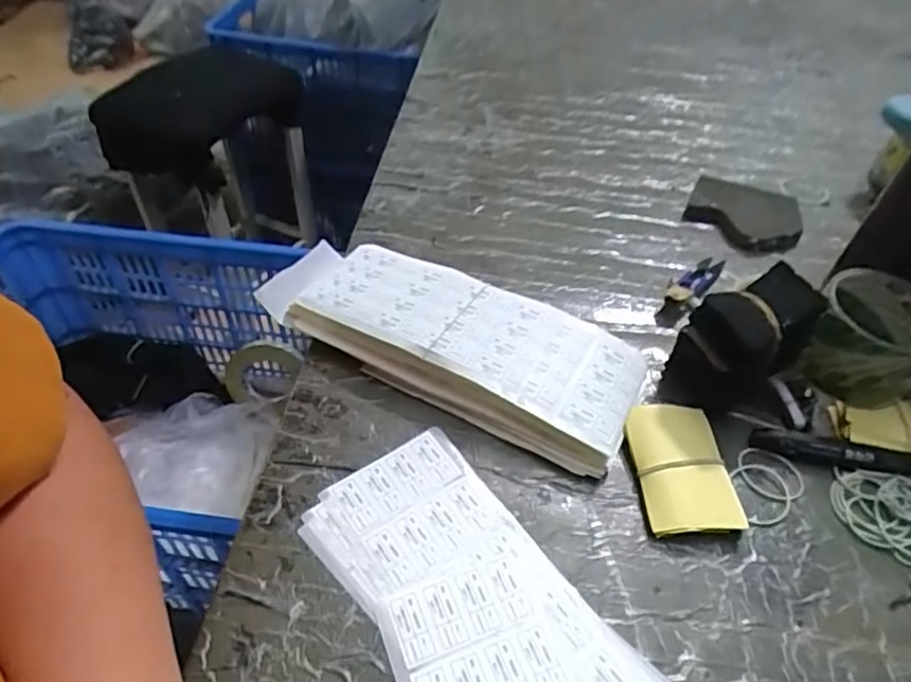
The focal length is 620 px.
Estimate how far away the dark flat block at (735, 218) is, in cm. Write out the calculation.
Endpoints: (686, 203), (803, 230)
Physical size ≈ 11.7 cm
Size in the image = √((803 - 686)² + (230 - 203)²) = 120 px
Distance = focal length · physical size / size in the image = 620 · 11.7 / 120 = 60.5 cm
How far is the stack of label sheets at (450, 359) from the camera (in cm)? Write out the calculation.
Endpoints: (267, 281), (619, 448)
Physical size ≈ 30.2 cm
Size in the image = √((619 - 267)² + (448 - 281)²) = 390 px
Distance = focal length · physical size / size in the image = 620 · 30.2 / 390 = 48.0 cm
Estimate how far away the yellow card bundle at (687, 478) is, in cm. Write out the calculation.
Endpoints: (666, 404), (700, 532)
Physical size ≈ 9.0 cm
Size in the image = √((700 - 666)² + (532 - 404)²) = 132 px
Distance = focal length · physical size / size in the image = 620 · 9.0 / 132 = 42.3 cm
